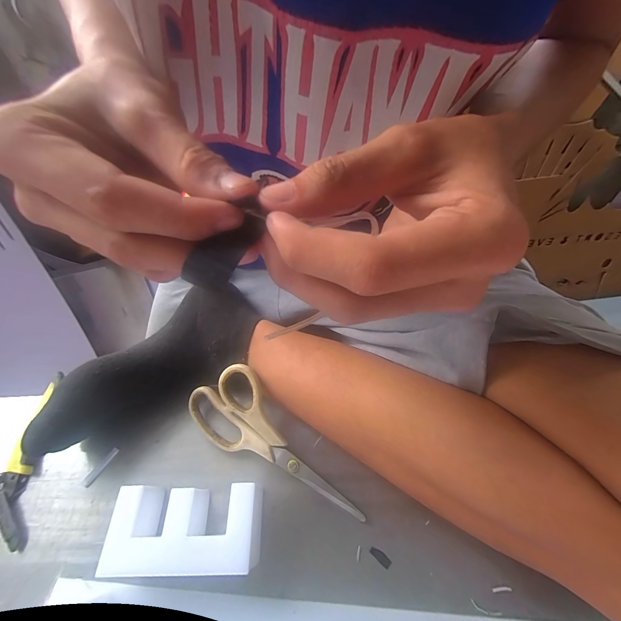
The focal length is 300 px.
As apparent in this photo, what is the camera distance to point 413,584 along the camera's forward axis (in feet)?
0.76

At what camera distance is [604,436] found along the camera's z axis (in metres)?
0.17

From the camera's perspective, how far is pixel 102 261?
40.65 inches

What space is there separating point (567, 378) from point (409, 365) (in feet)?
0.34

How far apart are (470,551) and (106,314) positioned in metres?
1.16

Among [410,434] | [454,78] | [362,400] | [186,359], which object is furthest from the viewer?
[186,359]

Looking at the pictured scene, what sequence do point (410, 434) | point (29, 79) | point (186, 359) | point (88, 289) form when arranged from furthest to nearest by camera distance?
1. point (88, 289)
2. point (29, 79)
3. point (186, 359)
4. point (410, 434)

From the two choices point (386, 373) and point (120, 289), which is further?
point (120, 289)

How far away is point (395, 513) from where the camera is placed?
0.26m

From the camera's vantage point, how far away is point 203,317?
0.32 meters

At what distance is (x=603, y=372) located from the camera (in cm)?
18.8

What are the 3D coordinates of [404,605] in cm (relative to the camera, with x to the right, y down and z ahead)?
(7.0, 22.0, 22.4)

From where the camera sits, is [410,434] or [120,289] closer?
[410,434]

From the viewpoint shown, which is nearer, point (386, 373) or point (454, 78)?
point (454, 78)

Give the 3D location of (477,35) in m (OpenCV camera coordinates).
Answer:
(0.083, -0.137, 0.150)

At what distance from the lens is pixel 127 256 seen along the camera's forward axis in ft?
0.35

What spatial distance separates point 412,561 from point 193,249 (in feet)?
0.94

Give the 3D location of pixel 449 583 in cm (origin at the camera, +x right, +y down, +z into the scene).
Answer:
(10.7, 21.0, 23.0)

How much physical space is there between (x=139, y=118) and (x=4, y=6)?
0.81m

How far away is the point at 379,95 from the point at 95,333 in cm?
117.1

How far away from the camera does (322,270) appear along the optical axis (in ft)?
0.30

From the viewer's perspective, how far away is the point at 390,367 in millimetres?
256

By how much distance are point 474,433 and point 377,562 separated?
0.455 feet
